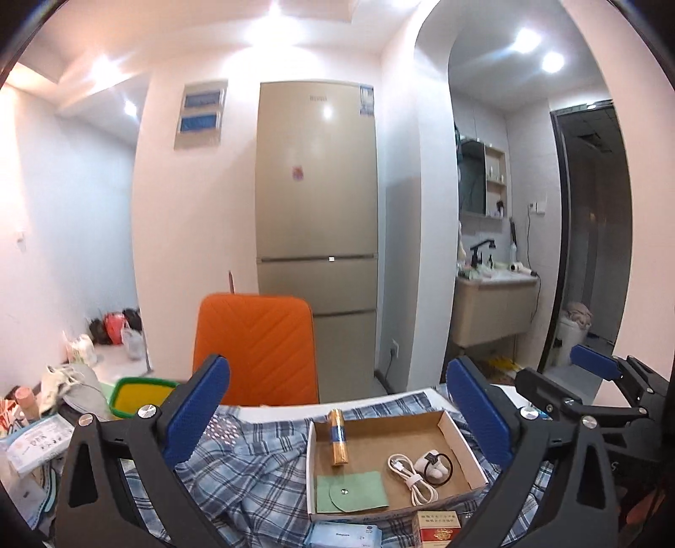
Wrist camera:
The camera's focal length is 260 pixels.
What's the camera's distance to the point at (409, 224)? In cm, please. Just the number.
131.2
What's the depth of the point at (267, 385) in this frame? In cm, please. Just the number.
65.7
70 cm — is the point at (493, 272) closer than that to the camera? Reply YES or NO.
NO
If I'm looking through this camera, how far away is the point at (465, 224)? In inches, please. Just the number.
67.6
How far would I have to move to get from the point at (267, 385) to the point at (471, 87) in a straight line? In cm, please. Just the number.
238.0
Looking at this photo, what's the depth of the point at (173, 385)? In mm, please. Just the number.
370
